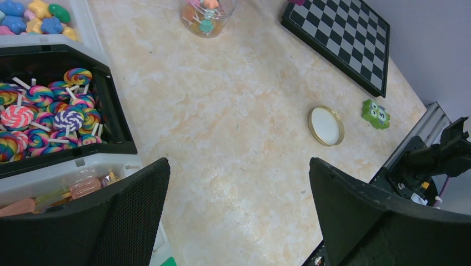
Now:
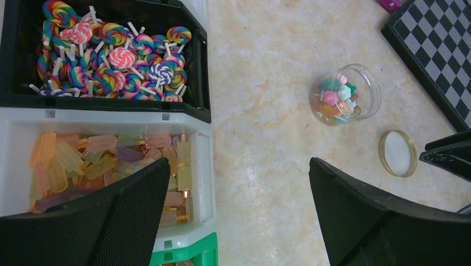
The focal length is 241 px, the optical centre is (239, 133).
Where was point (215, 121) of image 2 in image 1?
[144, 149]
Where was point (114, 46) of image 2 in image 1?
[5, 106]
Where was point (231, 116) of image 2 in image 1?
[160, 139]
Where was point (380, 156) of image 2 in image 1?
[312, 133]
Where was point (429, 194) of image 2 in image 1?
[362, 152]
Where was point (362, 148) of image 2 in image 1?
[294, 131]
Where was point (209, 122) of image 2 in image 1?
[134, 152]
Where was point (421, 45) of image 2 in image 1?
[317, 28]
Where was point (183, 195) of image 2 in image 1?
hidden
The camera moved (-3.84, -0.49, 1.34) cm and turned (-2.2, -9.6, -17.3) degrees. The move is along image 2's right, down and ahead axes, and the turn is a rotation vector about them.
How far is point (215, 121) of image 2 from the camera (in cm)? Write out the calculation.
Same point in image 1: (144, 149)
Lens distortion: small
Corrected for the turn = (144, 149) rotated by (2.2, 9.6, 17.3) degrees = (189, 118)
Shift in x = 189 - 215 = -26 px
Pixels from centre = 189 - 239 = -50 px
Depth = (focal length * move right - pixels from centre * move ahead) / shift = (241 * (-3.84) - (-50) * 1.34) / (-26) = (-925.44 - (-67)) / (-26) = -858.44 / (-26) = 33.0 cm
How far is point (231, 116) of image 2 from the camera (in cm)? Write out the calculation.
Same point in image 1: (160, 139)
Lens distortion: small
Corrected for the turn = (160, 139) rotated by (2.2, 9.6, 17.3) degrees = (205, 113)
Shift in x = 205 - 231 = -26 px
Pixels from centre = 205 - 239 = -34 px
Depth = (focal length * move right - pixels from centre * move ahead) / shift = (241 * (-3.84) - (-34) * 1.34) / (-26) = (-925.44 - (-45.56)) / (-26) = -879.88 / (-26) = 33.8 cm
